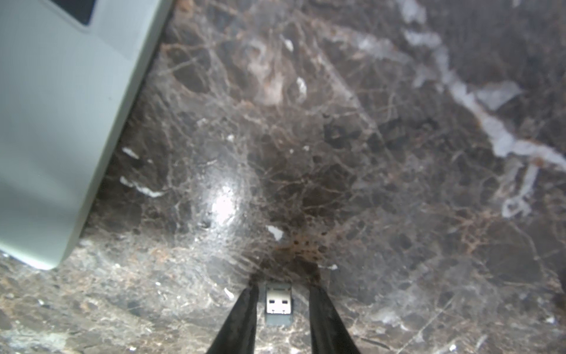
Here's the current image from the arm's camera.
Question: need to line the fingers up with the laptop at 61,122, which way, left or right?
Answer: Should be left.

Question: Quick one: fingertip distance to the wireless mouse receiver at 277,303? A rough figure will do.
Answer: My estimate: 5 millimeters.

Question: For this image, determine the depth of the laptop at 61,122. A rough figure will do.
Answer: The laptop at 61,122 sits about 66 millimeters away.

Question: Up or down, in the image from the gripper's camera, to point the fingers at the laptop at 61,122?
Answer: The answer is up.

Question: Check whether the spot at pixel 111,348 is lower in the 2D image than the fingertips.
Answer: Yes.

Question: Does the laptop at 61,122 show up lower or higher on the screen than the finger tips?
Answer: In the photo, the laptop at 61,122 appears higher than the finger tips.

